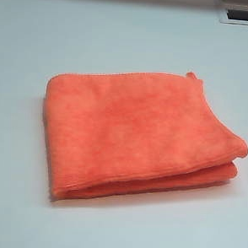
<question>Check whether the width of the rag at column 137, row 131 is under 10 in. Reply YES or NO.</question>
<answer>YES.</answer>
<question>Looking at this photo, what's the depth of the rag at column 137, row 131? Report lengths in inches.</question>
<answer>~12.4 in.</answer>
